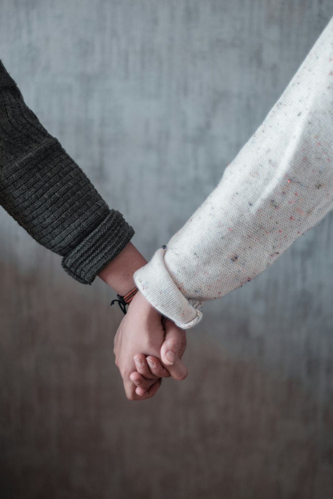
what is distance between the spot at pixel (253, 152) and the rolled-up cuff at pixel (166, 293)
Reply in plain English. 20.9cm
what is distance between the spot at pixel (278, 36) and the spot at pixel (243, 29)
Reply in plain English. 6.7cm
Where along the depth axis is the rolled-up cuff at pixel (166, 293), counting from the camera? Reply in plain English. Its depth is about 83.5cm.
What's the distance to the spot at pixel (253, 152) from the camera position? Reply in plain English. About 81.4cm from the camera.
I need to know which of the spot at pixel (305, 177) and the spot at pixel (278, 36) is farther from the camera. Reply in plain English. It would be the spot at pixel (278, 36).
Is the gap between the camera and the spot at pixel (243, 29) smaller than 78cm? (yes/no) no
